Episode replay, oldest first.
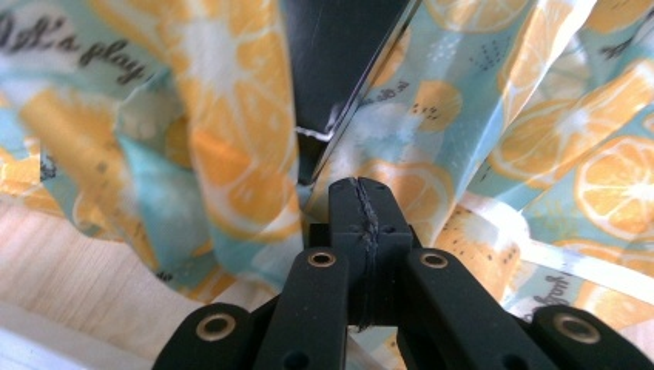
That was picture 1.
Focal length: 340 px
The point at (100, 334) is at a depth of 111 millimetres.
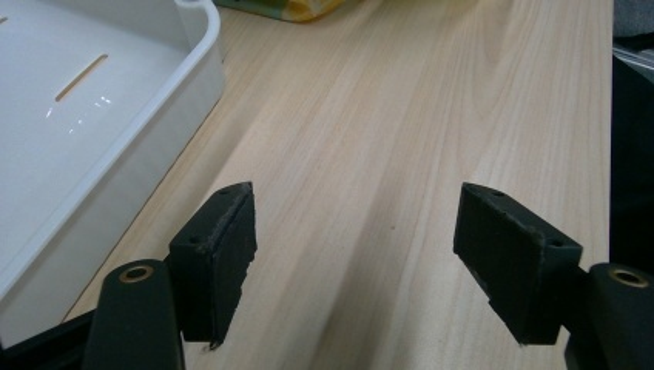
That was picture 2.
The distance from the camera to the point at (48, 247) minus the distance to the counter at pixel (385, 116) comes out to -73 millimetres.
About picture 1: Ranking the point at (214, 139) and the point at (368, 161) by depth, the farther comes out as the point at (368, 161).
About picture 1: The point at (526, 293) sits 126 millimetres from the camera.
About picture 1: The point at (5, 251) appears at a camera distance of 116 millimetres.
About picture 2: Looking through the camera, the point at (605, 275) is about 65 millimetres away.
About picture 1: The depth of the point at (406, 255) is 72 millimetres.
